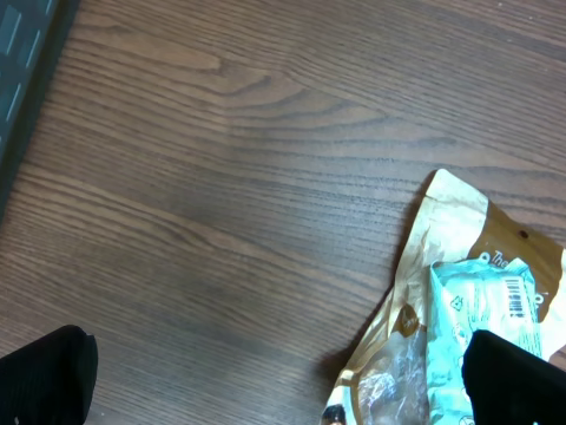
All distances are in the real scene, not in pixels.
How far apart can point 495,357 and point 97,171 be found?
283 mm

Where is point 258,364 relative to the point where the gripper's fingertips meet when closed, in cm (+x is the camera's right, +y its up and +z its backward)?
(-1.5, -8.0, -19.2)

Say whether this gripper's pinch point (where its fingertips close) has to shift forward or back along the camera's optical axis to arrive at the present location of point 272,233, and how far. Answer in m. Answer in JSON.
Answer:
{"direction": "forward", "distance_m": 0.193}

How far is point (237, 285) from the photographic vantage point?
11.31 inches

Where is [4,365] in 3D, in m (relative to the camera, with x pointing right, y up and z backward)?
(-0.052, -0.029, -0.069)

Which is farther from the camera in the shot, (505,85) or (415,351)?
(505,85)

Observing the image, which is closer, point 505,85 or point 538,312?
point 538,312

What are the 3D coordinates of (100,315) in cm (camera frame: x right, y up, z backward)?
(-13.9, -7.9, -28.6)

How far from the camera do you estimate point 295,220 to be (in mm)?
288

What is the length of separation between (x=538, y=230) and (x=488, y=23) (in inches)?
6.34

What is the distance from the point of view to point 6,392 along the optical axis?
0.066 m

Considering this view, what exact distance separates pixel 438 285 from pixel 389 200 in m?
0.076

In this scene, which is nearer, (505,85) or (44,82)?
(44,82)

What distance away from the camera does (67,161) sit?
0.286 m

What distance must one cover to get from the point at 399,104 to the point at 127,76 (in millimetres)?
207

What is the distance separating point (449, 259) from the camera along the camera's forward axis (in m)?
0.260

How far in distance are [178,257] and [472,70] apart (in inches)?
10.35

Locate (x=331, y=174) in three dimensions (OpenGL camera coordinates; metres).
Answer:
(0.036, 0.029, -0.289)

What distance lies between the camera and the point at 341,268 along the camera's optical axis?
0.288 m

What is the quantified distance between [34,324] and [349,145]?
0.904 feet

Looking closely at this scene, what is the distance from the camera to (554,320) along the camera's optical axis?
0.270 m

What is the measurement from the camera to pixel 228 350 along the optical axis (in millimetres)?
287

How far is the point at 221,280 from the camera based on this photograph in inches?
11.31

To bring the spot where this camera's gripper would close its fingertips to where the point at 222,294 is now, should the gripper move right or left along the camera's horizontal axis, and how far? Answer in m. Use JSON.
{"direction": "left", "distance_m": 0.042}

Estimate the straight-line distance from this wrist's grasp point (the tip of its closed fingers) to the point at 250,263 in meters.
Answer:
0.194
